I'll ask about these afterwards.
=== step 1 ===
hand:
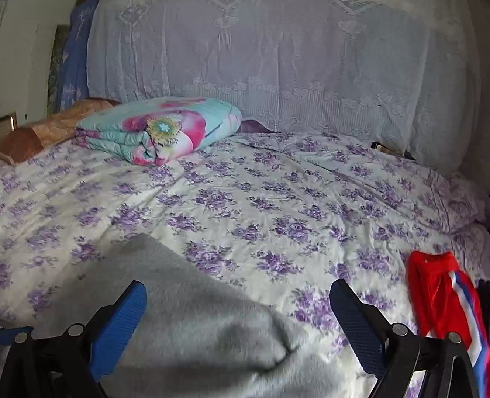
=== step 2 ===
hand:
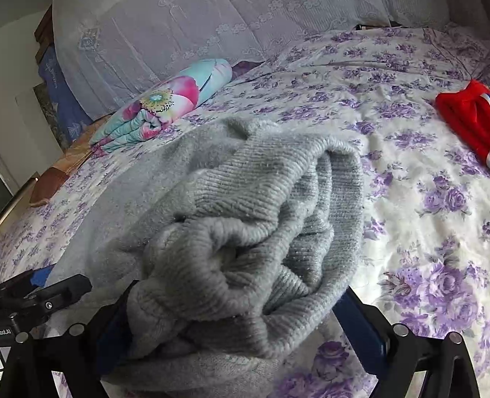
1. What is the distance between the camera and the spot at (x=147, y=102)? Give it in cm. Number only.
49.4
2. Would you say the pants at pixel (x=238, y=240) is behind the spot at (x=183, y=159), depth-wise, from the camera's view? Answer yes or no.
no
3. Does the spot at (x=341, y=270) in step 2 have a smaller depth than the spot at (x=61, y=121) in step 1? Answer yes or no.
yes
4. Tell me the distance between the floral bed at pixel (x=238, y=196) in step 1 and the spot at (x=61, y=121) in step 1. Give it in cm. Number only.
74.4
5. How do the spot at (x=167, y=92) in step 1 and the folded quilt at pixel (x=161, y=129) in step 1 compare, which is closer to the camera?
folded quilt at pixel (x=161, y=129) in step 1
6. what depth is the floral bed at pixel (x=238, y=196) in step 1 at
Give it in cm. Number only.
46.1
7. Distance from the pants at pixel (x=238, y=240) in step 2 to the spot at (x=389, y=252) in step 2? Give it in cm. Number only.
11.3
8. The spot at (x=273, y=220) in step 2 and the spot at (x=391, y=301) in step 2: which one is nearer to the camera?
spot at (x=273, y=220) in step 2
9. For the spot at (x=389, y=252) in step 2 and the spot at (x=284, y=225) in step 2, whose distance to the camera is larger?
spot at (x=389, y=252) in step 2
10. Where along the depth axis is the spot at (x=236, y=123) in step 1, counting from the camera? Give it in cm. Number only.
77.3
